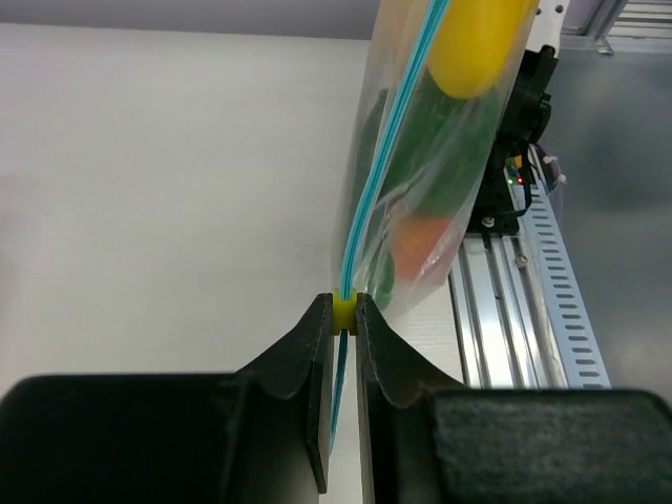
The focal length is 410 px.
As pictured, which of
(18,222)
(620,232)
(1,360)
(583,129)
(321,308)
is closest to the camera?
(321,308)

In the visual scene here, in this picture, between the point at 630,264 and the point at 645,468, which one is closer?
the point at 645,468

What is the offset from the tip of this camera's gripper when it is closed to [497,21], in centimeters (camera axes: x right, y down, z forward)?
(6.6, -11.9, 2.6)

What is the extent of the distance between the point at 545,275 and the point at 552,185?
0.13 m

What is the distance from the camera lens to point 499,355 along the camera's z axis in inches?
14.74

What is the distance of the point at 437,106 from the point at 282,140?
334 millimetres

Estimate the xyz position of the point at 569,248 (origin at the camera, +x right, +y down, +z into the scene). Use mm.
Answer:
(246, -5, 439)

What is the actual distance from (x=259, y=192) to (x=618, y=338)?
1.286ft

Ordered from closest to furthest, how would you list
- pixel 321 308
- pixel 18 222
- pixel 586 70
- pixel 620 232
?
pixel 321 308, pixel 18 222, pixel 620 232, pixel 586 70

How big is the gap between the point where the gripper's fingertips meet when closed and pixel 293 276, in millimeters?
259

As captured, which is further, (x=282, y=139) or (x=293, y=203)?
(x=282, y=139)

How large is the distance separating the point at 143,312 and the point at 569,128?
0.56 metres

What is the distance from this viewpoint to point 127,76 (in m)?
0.55

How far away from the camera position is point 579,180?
49.2 cm

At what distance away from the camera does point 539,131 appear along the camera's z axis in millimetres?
379

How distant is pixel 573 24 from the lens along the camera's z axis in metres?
0.66

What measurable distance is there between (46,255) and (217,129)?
23.3 cm

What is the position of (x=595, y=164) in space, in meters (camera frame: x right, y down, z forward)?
(0.318, -0.110, 0.507)

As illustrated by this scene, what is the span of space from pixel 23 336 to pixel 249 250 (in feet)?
0.69

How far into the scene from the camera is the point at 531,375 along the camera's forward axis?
364mm

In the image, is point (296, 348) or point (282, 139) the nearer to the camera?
point (296, 348)

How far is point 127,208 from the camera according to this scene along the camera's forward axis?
436 mm

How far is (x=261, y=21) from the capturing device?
627 millimetres

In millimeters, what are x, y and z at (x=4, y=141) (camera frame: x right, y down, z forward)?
(-395, -131, 476)

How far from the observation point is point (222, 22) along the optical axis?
0.62 meters

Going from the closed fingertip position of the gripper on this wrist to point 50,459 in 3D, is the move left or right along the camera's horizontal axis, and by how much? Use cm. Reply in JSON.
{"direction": "left", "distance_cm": 2.3}

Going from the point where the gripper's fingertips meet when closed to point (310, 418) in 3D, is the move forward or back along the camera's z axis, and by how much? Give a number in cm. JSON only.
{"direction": "back", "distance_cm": 9.1}
